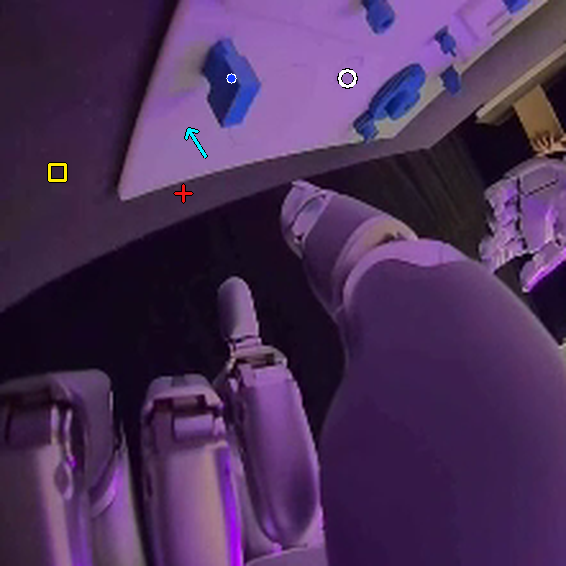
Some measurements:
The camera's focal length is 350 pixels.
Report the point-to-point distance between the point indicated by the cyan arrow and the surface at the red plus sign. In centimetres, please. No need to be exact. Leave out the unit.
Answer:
8
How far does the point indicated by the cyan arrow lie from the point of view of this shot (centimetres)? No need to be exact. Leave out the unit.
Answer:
18
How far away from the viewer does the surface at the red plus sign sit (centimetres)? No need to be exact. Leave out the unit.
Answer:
26
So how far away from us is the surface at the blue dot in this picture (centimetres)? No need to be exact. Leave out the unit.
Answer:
14
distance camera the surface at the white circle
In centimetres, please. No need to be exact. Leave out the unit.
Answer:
24
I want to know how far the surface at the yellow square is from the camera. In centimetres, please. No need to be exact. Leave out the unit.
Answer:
15
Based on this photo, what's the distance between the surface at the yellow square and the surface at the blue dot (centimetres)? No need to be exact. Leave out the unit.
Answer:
9
